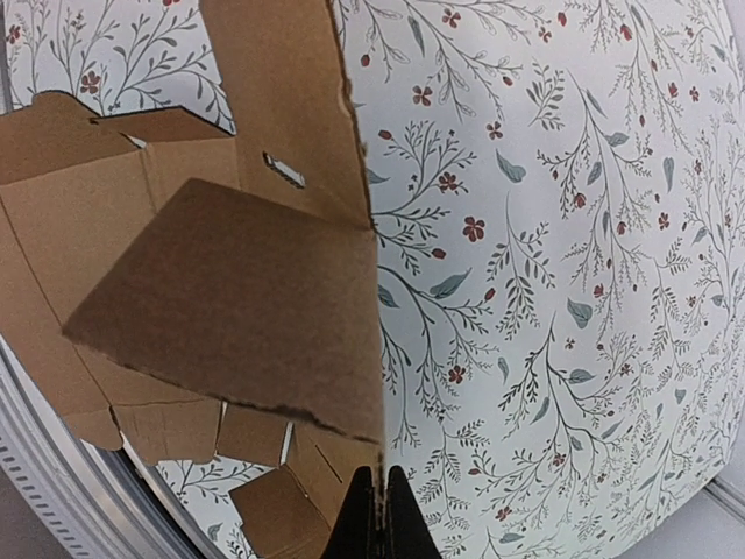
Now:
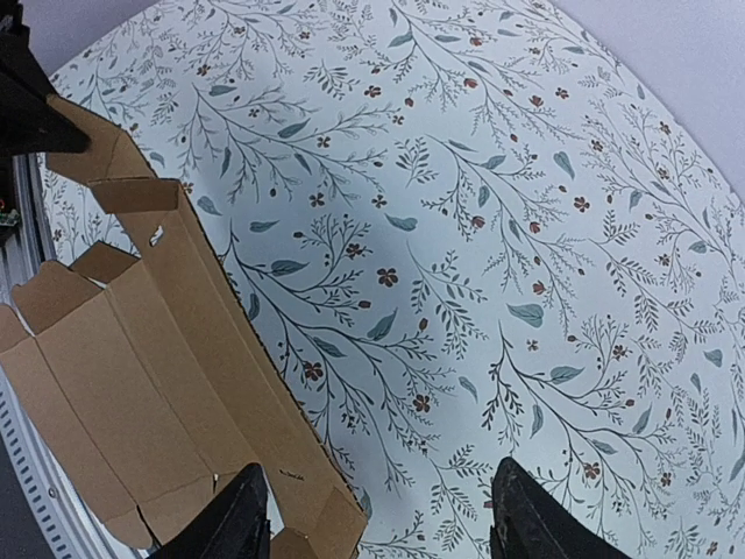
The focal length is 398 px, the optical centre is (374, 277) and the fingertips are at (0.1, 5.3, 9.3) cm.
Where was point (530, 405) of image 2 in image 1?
[543, 397]
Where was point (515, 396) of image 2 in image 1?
[535, 386]
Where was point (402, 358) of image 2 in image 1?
[456, 324]
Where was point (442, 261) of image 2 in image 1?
[533, 231]
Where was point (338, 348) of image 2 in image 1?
[392, 297]
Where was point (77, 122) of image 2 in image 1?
out of view
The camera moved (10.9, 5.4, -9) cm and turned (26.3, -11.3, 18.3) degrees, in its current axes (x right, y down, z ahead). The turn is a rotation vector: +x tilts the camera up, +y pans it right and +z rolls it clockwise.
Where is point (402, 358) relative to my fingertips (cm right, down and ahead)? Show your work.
Match in image 1: (456, 324)
Lens distortion: small
Without the rotation = (456, 324) rotated by (-26.3, 11.3, -18.3) degrees = (612, 491)
Disparity in x = 612 - 402 = 210 px
Pixels from centre = 612 - 374 = 238 px
Depth = (focal length * move right - pixels from centre * move ahead) / disparity = (398 * 10.9 - 238 * (-9)) / 210 = (4338.2 - (-2142)) / 210 = 6480.2 / 210 = 30.9 cm
Right of the camera = (x - centre x) * depth / focal length = (402 - 374) * 30.9 / 398 = 2.2 cm
Down from the camera = (y - centre y) * depth / focal length = (358 - 277) * 30.9 / 398 = 6.3 cm
From the fingertips = (right, down, depth) - fingertips = (2.2, 6.3, 30.9) - (0.1, 5.3, 9.3) = (2.1, 1.0, 21.6) cm
Between the fingers? no
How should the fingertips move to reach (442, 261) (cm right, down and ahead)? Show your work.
Match in image 1: (533, 231)
Lens distortion: small
Without the rotation = (533, 231) rotated by (-26.3, 11.3, -18.3) degrees = (643, 352)
Disparity in x = 643 - 442 = 201 px
Pixels from centre = 643 - 374 = 269 px
Depth = (focal length * move right - pixels from centre * move ahead) / disparity = (398 * 10.9 - 269 * (-9)) / 201 = (4338.2 - (-2421)) / 201 = 6759.2 / 201 = 33.6 cm
Right of the camera = (x - centre x) * depth / focal length = (442 - 374) * 33.6 / 398 = 5.7 cm
Down from the camera = (y - centre y) * depth / focal length = (261 - 277) * 33.6 / 398 = -1.4 cm
From the fingertips = (right, down, depth) - fingertips = (5.7, -1.4, 33.6) - (0.1, 5.3, 9.3) = (5.6, -6.7, 24.3) cm
Between the fingers? no
